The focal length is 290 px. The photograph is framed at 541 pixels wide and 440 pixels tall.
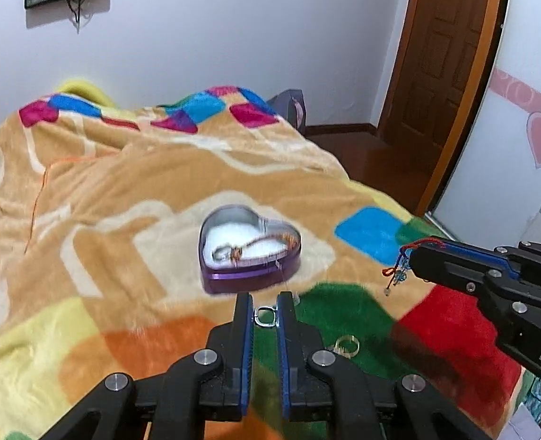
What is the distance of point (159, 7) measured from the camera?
1020 millimetres

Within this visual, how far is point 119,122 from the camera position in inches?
23.64

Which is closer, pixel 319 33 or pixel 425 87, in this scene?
pixel 319 33

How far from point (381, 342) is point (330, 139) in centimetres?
196.4

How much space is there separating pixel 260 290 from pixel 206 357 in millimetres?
183

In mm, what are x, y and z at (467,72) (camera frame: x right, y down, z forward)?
(1205, -912, 1304)

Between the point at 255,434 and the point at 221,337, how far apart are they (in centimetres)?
11.2

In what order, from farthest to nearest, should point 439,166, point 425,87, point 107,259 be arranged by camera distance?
1. point 425,87
2. point 439,166
3. point 107,259

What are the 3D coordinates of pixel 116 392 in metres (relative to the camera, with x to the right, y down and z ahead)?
(-0.040, 0.045, 0.059)

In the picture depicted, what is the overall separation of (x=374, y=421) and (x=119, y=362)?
17.4cm

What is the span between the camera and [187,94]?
4.573ft

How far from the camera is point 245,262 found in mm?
250

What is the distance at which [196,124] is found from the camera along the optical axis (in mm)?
727

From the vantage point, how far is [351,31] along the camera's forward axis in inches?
61.93

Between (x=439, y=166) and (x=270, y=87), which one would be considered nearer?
(x=439, y=166)

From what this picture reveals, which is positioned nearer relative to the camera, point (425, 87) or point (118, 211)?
point (118, 211)

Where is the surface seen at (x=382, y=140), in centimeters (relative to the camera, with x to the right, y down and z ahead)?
(89.4, -64.1, 215.4)

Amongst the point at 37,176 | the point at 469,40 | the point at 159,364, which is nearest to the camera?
the point at 159,364

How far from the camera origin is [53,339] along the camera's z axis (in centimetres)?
16.1

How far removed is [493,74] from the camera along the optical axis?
78.1 cm

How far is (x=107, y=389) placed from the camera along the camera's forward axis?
2.33 inches

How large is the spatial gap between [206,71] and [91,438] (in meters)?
1.583

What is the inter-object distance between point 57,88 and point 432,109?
86.12 inches
